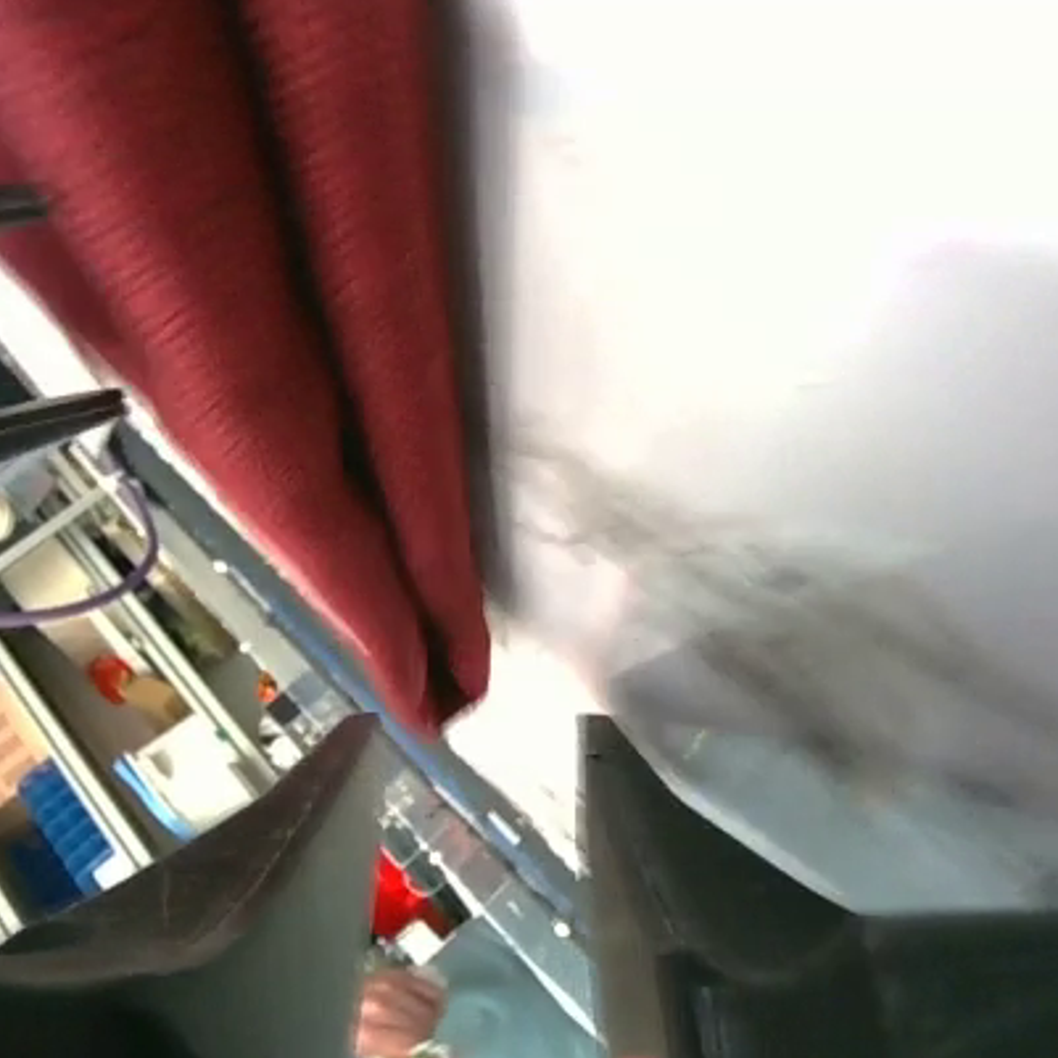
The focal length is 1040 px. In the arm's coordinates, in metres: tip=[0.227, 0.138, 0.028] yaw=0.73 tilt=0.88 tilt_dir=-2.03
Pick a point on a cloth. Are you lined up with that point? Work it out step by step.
Cloth: at (222, 122)
Spot straight below the gripper: (560, 666)
Gap right in the image ≈ -0.031 m
Gap up in the image ≈ 0.085 m
Image right, in the arm's axes = (cos(yaw), sin(yaw)) = (cos(0.73), sin(0.73)) = (0.745, 0.667)
Image up, in the arm's axes = (-sin(yaw), cos(yaw)) = (-0.667, 0.745)
Move = gap right * image right + gap up * image up = -0.031 * (0.745, 0.667) + 0.085 * (-0.667, 0.745) = (-0.080, 0.043) m
Goal = tip + move = (0.227, 0.138) + (-0.080, 0.043) = (0.147, 0.181) m
Distance to move = sqrt((-0.080)^2 + 0.043^2) = 0.091 m
Lined up (within 0.02 m)? 0.091 >= 0.02, so no
